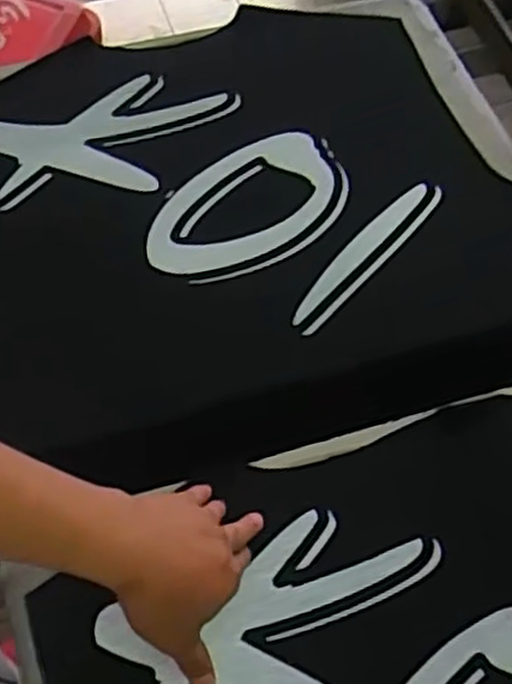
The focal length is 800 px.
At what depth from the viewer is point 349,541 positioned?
2.011 ft

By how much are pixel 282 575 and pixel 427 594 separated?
0.347 ft

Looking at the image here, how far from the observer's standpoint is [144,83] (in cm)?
77.8

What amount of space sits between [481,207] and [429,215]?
50 millimetres

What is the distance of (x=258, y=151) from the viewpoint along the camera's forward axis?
29.79 inches

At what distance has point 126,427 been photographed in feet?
2.058

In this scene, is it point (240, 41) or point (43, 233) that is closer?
point (43, 233)

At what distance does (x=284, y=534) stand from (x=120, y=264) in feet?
0.873

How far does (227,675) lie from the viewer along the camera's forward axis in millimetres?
555

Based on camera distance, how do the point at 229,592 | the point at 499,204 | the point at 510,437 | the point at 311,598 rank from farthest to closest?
the point at 499,204 → the point at 510,437 → the point at 311,598 → the point at 229,592

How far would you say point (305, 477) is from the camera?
632 millimetres

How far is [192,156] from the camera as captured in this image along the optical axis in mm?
751

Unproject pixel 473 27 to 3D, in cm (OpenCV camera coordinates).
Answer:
(25.6, -37.3, 95.7)

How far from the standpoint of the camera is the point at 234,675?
1.830 ft

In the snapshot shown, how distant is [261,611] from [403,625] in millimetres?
102

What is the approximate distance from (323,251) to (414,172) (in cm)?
12.9

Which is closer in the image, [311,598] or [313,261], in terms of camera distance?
[311,598]

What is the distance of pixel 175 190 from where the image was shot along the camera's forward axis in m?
0.735

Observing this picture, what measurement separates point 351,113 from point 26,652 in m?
0.560

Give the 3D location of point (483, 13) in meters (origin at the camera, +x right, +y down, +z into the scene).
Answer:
(0.265, -0.383, 0.943)

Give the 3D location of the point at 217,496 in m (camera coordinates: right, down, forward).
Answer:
(-0.030, 0.116, 0.613)

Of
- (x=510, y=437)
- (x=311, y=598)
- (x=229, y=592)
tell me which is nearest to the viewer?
(x=229, y=592)

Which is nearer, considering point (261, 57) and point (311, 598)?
point (311, 598)
